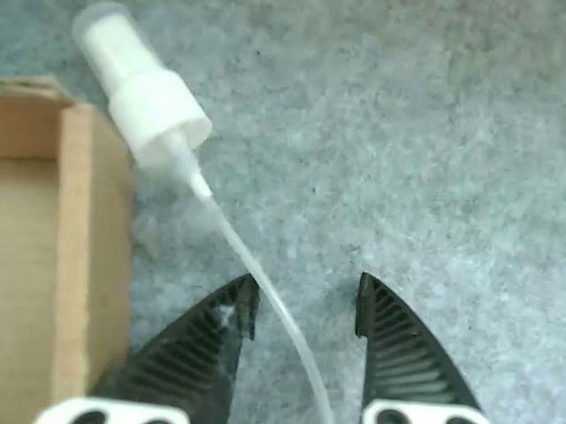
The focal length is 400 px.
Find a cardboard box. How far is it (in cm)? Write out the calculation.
Position in the image: (75, 264)
Endpoints: (66, 95), (66, 397)
Span in pixels = 397 − 95 = 302 px
Real span ≈ 5.9 cm
Depth = focal length × real span / span in pixels = 400 × 5.9 / 302 = 7.8 cm
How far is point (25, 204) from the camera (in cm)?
11.9
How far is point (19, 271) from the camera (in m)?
0.116
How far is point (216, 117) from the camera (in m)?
0.129
